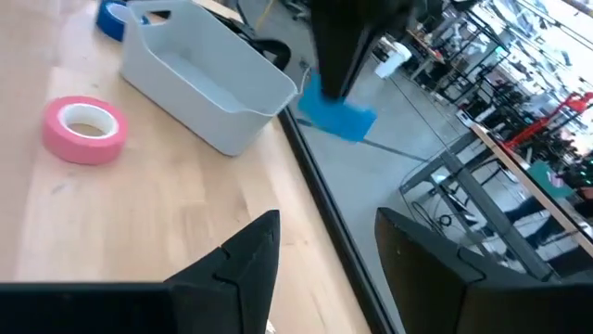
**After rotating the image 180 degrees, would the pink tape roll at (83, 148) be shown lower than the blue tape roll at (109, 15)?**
no

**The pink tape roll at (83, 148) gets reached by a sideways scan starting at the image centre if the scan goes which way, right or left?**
left

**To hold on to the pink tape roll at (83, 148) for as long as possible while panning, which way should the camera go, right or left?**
left

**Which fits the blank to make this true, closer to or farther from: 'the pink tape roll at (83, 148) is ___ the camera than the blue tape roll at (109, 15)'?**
closer to

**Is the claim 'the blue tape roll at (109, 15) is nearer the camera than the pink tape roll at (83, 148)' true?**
no

